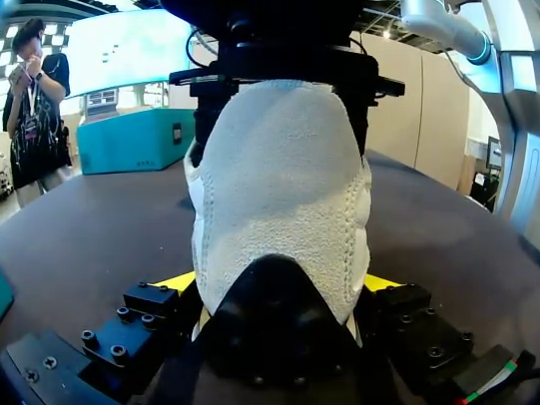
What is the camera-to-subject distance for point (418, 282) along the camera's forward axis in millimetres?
129

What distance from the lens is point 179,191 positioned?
31.7 cm

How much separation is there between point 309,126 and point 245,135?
0.025m

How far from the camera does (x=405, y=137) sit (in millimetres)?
1994

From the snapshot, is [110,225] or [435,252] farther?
[110,225]

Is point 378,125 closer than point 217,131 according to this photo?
No

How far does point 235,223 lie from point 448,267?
193 mm

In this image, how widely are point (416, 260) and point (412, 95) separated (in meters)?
2.530

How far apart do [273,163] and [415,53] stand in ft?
9.127

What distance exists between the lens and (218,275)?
3.12 inches

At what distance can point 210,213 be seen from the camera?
8.1 cm

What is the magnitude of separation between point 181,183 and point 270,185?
0.318 metres

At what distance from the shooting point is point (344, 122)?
0.076 metres

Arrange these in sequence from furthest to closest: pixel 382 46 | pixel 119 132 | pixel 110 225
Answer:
pixel 382 46
pixel 119 132
pixel 110 225

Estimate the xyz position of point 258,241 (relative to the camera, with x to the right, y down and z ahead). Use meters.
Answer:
(-0.004, 0.015, 0.077)

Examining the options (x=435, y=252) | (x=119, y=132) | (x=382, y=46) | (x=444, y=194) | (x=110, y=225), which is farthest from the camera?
(x=382, y=46)

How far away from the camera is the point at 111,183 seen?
35.9 cm

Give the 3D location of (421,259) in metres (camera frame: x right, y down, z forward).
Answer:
(0.139, 0.055, 0.153)

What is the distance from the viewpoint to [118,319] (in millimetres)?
59

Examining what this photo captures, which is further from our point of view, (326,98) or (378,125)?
(378,125)

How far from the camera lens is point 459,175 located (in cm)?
202.7

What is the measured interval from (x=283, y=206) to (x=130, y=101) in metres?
3.559

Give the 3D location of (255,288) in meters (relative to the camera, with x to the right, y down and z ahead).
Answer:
(-0.005, 0.030, 0.069)
